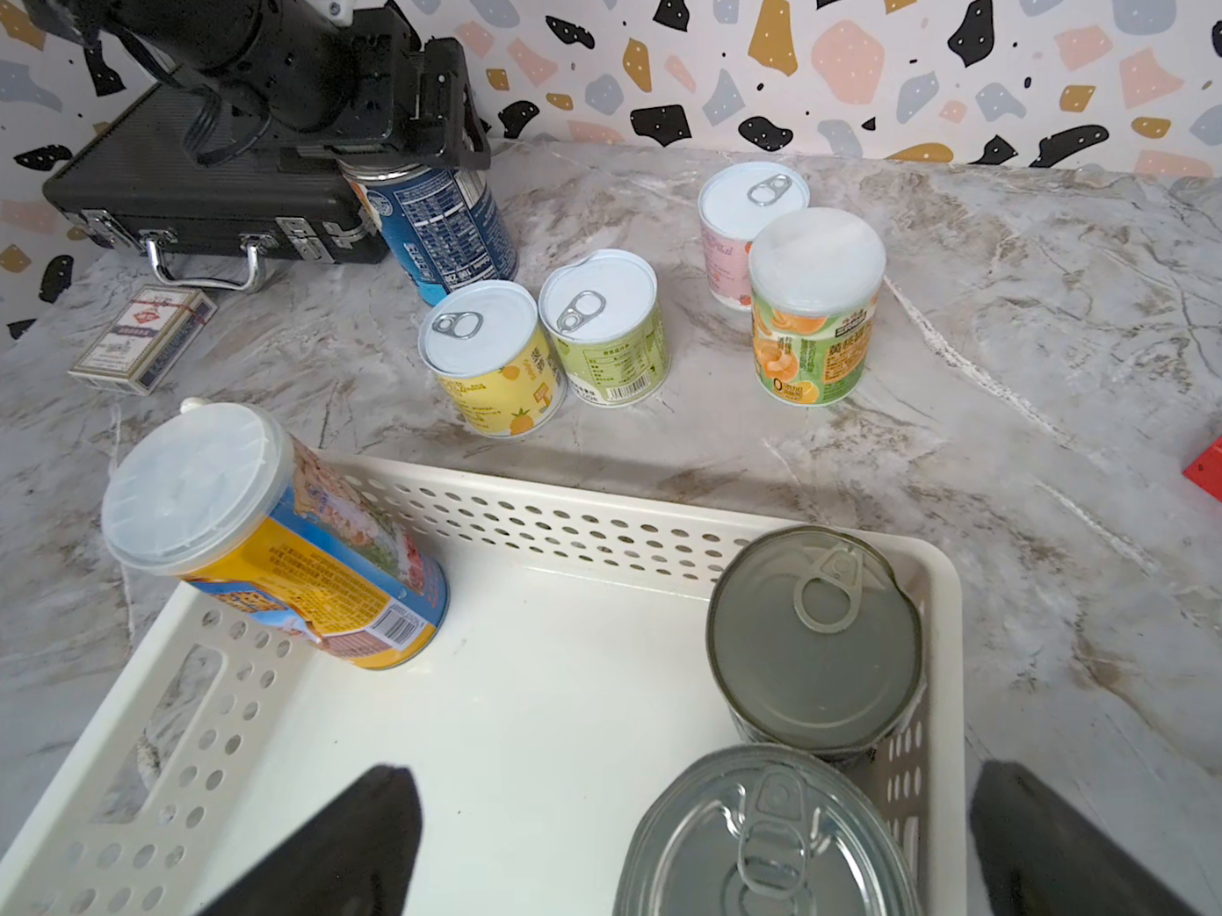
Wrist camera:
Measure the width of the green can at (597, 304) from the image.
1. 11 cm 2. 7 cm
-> 2. 7 cm
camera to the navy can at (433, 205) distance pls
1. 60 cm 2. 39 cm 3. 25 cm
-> 2. 39 cm
